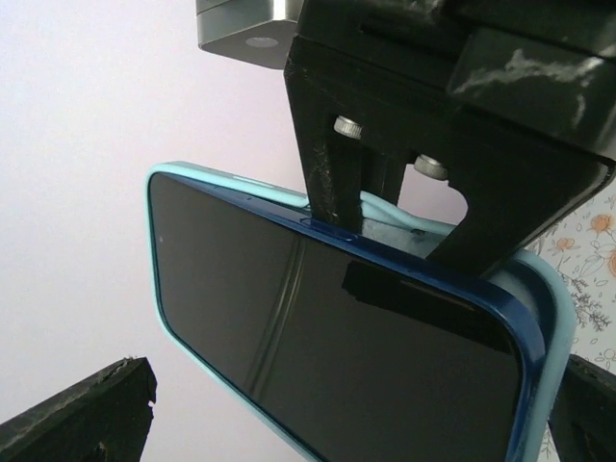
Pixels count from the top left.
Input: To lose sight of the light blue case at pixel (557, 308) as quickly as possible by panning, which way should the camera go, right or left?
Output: Left.
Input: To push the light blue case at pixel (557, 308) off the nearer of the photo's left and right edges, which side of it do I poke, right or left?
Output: Left.
